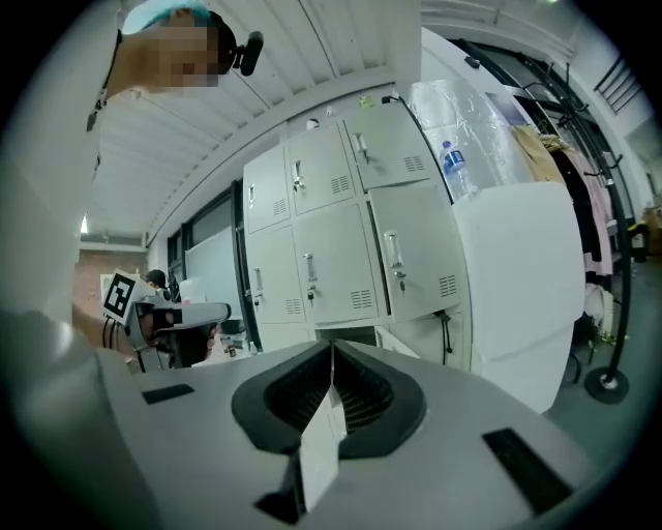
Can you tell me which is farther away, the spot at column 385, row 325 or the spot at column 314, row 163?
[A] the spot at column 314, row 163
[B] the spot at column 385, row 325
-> A
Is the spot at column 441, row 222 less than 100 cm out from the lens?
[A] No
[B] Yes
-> B
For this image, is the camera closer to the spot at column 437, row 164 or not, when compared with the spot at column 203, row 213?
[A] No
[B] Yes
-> B
